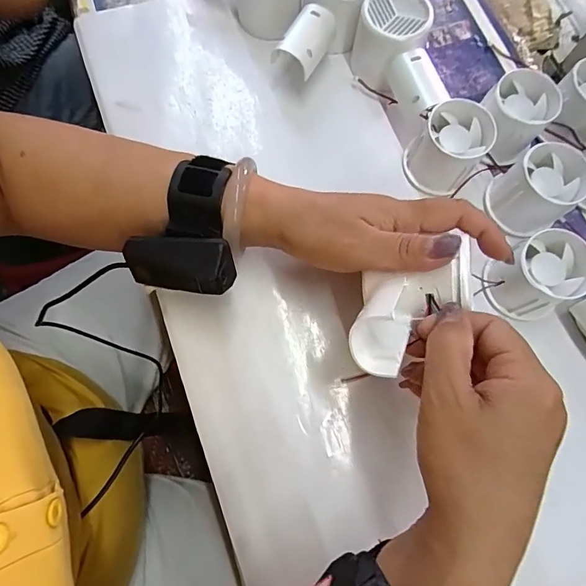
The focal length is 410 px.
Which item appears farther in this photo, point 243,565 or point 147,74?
point 147,74

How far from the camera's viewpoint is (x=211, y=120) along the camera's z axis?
0.356 meters

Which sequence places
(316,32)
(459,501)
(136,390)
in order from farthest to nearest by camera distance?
(136,390) > (316,32) > (459,501)

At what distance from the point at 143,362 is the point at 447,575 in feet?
1.323

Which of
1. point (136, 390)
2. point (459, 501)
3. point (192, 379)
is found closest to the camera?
point (459, 501)

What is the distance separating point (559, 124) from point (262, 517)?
0.379m

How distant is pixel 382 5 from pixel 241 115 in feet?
0.466

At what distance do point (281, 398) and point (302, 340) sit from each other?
0.148ft

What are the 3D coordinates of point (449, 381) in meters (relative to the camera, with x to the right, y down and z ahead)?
(0.072, 0.041, 0.191)

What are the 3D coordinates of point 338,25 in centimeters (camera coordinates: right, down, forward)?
(4.0, -23.2, 35.8)

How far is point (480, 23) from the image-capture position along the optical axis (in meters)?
0.393

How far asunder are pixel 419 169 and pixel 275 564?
30.3 cm

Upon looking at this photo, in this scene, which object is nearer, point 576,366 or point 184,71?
point 576,366

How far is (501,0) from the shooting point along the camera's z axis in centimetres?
40.1

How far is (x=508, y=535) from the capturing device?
0.173m

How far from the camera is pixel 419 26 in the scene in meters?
0.325

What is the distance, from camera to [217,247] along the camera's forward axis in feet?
0.832

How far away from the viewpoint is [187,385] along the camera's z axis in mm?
304

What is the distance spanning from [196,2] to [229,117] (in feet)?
0.447

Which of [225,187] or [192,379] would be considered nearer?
[225,187]

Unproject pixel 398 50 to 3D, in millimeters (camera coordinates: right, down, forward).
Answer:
(83, -190, 324)

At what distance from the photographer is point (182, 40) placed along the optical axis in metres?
0.378

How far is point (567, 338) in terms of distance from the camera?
315 millimetres
